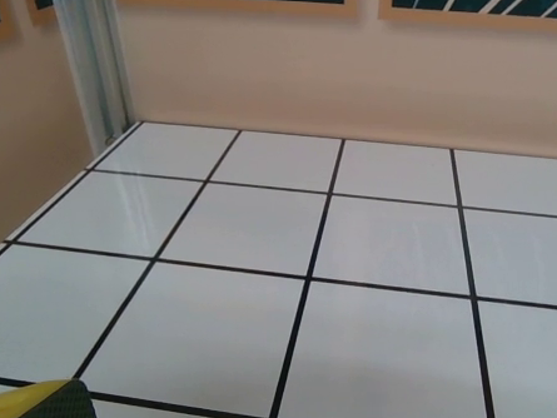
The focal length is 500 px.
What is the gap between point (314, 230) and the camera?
34.5 cm

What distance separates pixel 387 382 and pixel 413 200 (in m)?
0.173

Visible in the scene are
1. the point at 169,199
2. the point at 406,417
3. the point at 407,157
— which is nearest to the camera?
the point at 406,417

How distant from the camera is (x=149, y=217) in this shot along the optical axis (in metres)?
0.366

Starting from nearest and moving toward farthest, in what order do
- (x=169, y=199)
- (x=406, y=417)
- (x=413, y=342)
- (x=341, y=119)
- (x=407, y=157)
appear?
(x=406, y=417) < (x=413, y=342) < (x=169, y=199) < (x=407, y=157) < (x=341, y=119)

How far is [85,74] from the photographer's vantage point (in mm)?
478

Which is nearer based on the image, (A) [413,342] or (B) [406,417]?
(B) [406,417]

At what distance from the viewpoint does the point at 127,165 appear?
0.431 meters

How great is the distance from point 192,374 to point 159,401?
0.065ft

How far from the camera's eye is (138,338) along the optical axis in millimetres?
268

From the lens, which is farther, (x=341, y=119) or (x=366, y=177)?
(x=341, y=119)

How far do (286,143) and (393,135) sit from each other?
10.9 centimetres

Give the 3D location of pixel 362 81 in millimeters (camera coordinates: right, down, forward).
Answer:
(80, -120, 466)

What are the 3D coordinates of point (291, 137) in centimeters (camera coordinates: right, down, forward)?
(1.3, -6.8, 47.4)

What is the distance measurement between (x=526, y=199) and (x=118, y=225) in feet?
1.006

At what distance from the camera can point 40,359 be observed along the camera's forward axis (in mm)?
258

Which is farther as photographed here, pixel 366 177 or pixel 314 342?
pixel 366 177

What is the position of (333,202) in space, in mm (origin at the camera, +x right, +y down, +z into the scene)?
(42, -5, 376)

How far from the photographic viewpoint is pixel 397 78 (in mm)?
457

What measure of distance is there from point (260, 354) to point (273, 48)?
31.0cm

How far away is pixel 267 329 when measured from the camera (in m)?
0.270

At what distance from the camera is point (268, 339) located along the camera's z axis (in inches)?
10.37

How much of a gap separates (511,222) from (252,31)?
0.934 ft
